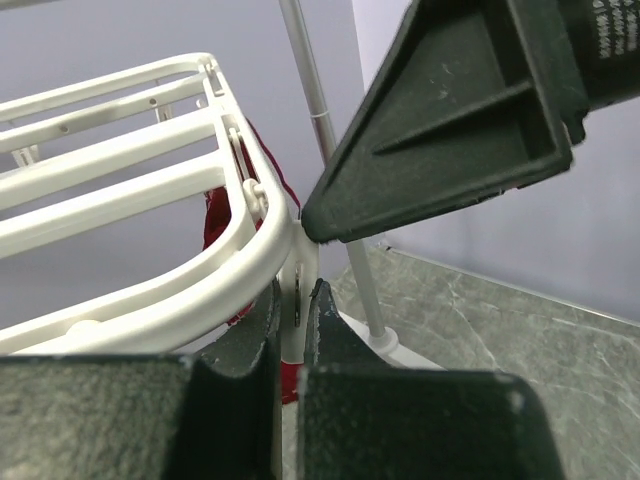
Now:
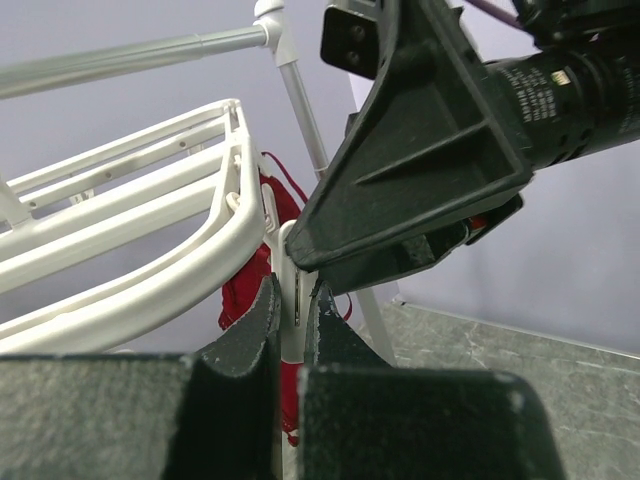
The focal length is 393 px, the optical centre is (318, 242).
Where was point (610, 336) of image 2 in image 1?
[587, 294]
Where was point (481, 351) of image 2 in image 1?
[462, 302]
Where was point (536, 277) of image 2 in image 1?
[525, 233]
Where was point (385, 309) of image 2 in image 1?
[371, 253]
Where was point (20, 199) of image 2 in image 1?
out of view
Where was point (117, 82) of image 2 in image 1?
out of view
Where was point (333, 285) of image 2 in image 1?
moved
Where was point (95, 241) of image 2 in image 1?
[68, 224]
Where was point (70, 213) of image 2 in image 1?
[36, 171]
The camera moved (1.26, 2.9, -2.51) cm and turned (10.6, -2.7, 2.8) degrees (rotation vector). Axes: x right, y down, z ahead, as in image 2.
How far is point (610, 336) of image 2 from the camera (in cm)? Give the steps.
Match in image 1: (587, 294)
Lens distortion: small
Without the rotation = (587, 294) rotated by (-10.6, 2.7, -2.8) degrees = (631, 359)
Disparity in y = 359 - 336 = 23 px
Pixels from centre = 359 - 242 = 117 px
Depth = (focal length × move down - pixels from centre × move ahead) / disparity = (393 × 2.9 - 117 × (-2.51)) / 23 = (1139.7 - (-293.67)) / 23 = 1433.37 / 23 = 62.3 cm
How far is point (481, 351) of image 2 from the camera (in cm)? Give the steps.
Match in image 1: (462, 302)
Lens distortion: small
Without the rotation = (462, 302) rotated by (-10.6, 2.7, -2.8) degrees = (495, 373)
Disparity in y = 373 - 351 = 22 px
Pixels from centre = 373 - 242 = 131 px
Depth = (focal length × move down - pixels from centre × move ahead) / disparity = (393 × 2.9 - 131 × (-2.51)) / 22 = (1139.7 - (-328.81)) / 22 = 1468.51 / 22 = 66.8 cm
